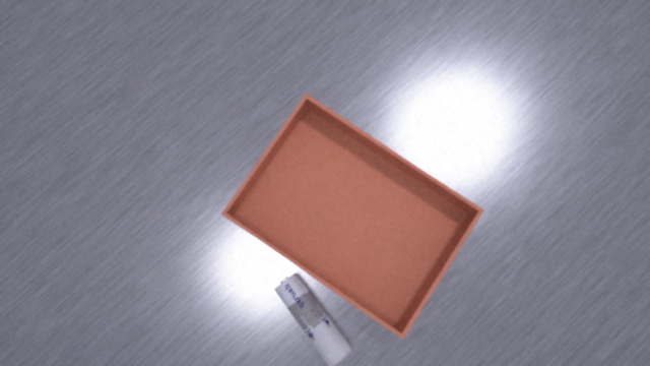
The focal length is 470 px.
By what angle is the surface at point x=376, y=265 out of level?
~0 deg
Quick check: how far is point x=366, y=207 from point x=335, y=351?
~11 cm
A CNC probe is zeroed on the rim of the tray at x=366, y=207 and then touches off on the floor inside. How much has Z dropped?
~3 cm
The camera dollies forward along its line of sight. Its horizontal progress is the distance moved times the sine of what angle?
~8 deg
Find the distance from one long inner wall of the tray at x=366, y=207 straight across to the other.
~10 cm
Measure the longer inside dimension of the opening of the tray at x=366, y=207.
~15 cm
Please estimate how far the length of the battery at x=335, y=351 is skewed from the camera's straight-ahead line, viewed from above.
~38 deg
